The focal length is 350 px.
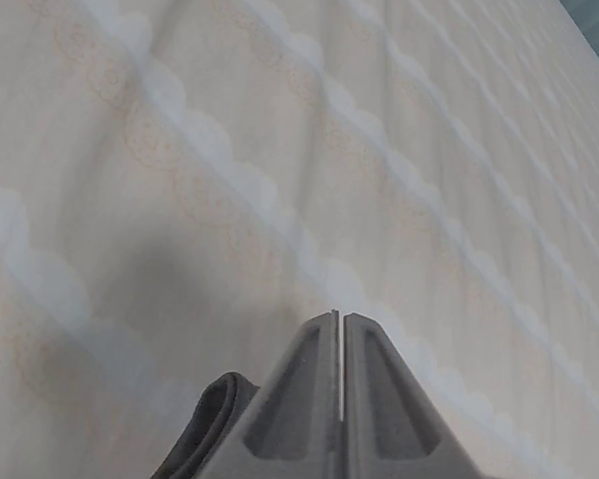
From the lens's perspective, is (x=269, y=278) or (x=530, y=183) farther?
(x=530, y=183)

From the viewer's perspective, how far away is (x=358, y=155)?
0.580ft

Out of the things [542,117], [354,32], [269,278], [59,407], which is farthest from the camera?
[542,117]

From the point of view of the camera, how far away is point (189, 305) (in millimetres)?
126

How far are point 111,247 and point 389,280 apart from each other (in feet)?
0.397

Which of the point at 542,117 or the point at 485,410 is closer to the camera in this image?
the point at 485,410

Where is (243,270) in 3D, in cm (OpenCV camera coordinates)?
(-2.1, 1.2, 13.8)

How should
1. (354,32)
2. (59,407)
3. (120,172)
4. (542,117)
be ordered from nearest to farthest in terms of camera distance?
(59,407) < (120,172) < (354,32) < (542,117)

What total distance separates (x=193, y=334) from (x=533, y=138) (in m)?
0.344

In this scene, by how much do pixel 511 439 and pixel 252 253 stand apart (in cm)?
19.6

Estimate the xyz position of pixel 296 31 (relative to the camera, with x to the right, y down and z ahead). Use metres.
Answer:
(-0.004, -0.113, 0.172)

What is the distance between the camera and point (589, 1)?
2.869 ft

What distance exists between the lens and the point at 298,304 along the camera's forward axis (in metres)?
0.146

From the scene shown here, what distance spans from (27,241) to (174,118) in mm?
70

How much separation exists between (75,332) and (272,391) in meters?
0.072

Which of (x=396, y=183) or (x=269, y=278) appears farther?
(x=396, y=183)

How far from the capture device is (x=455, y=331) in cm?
18.6

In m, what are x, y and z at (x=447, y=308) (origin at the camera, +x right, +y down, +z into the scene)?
(0.079, 0.040, 0.186)

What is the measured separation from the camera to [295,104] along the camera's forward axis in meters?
0.163

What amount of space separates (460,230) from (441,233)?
0.020 metres

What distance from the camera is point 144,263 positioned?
0.121 meters

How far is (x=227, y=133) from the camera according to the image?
14.4 cm

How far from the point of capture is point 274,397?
0.240 ft
